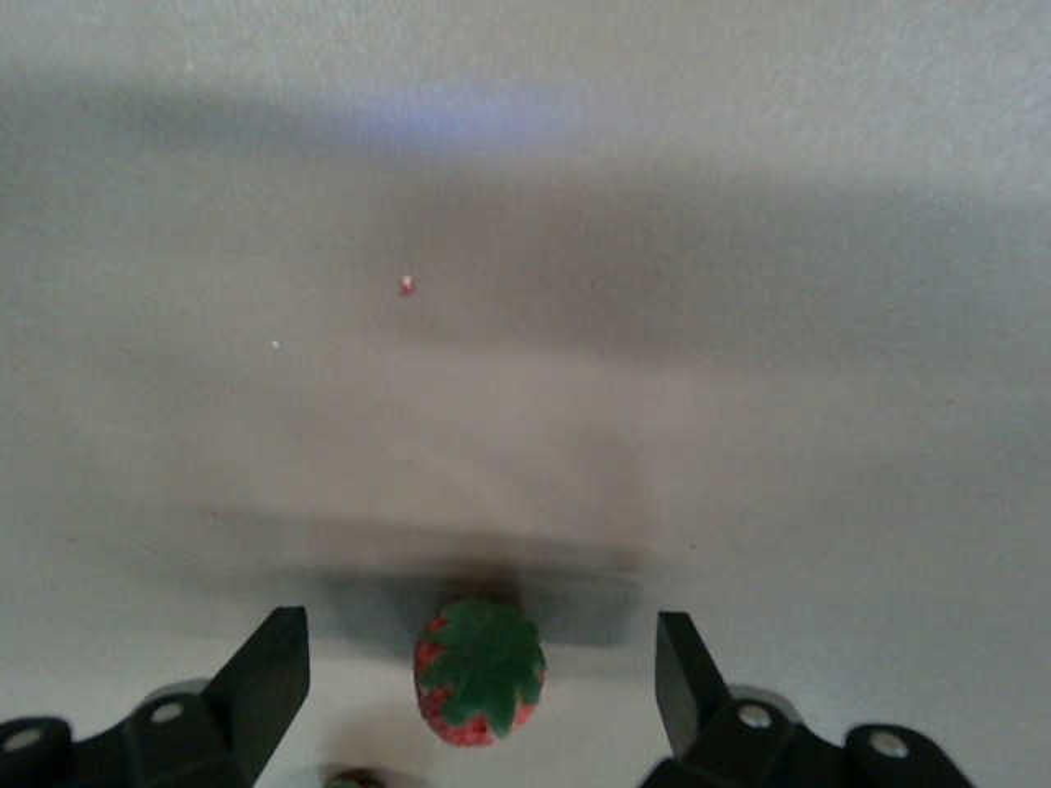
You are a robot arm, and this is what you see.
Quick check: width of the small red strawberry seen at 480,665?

Somewhere near 2.9 cm.

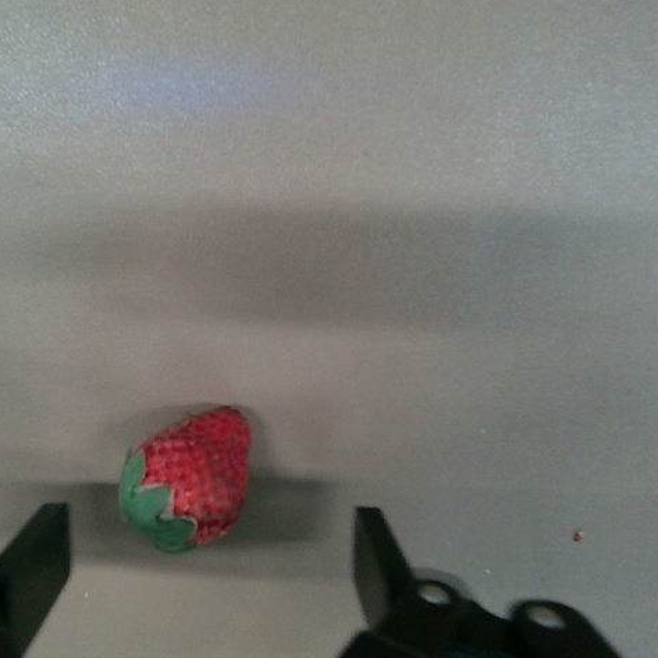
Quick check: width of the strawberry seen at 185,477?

Somewhere near 3.6 cm.

